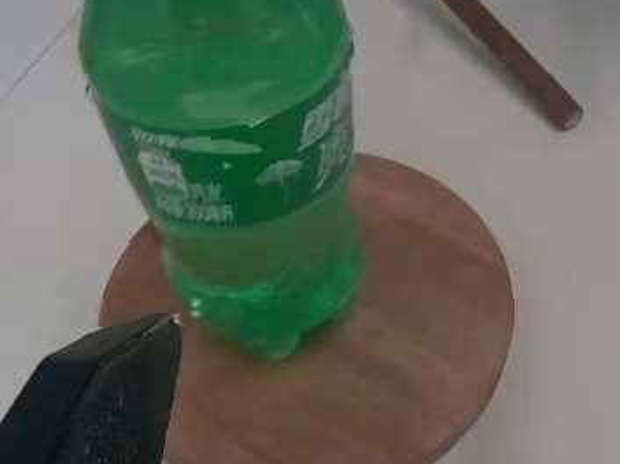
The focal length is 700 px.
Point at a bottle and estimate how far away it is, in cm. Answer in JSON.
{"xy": [225, 113], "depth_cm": 14.8}
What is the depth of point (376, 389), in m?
0.215
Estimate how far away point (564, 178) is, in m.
0.276
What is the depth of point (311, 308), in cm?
22.0
